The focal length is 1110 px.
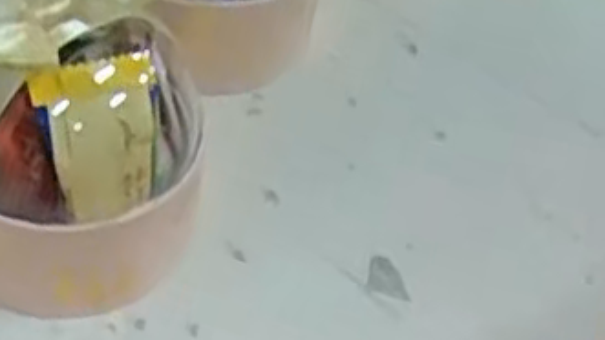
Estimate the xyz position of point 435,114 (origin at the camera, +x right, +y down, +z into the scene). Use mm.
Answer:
(48, -20, 405)

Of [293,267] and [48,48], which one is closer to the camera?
[48,48]

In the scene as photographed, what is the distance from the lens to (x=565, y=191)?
1.281 feet

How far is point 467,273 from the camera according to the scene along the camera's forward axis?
36.2 cm

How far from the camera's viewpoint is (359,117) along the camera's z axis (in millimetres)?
399

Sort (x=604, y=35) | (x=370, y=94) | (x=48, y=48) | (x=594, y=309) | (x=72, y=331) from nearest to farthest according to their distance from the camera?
(x=48, y=48)
(x=72, y=331)
(x=594, y=309)
(x=370, y=94)
(x=604, y=35)

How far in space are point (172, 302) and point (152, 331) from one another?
1.1 centimetres

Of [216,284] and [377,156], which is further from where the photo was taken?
[377,156]

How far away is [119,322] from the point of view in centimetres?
32.6

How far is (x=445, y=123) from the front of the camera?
0.404m

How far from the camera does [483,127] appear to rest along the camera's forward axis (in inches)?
15.98

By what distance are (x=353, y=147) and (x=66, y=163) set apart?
12.4cm

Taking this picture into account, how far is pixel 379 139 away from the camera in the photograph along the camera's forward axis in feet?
1.293

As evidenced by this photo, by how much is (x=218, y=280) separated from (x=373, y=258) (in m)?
0.051

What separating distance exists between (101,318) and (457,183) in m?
0.133

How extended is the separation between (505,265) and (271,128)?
0.300ft

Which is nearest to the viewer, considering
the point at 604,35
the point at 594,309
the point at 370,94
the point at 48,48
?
the point at 48,48

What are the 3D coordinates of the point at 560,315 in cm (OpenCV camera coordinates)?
(8.0, 4.5, 35.8)

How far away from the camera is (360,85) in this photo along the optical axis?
408 millimetres

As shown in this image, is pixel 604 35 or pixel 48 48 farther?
pixel 604 35

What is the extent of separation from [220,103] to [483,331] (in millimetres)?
121

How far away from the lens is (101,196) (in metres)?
0.302

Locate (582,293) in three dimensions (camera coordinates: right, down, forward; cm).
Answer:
(8.9, 3.9, 36.4)
